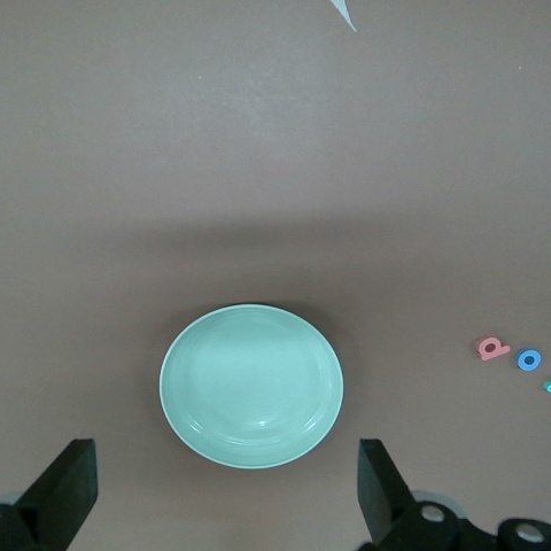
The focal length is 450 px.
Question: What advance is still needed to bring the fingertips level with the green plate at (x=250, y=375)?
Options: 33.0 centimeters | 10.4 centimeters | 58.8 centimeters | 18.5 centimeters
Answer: 33.0 centimeters

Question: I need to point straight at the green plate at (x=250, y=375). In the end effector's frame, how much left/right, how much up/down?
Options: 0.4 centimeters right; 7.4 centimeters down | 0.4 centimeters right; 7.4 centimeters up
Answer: 0.4 centimeters right; 7.4 centimeters down

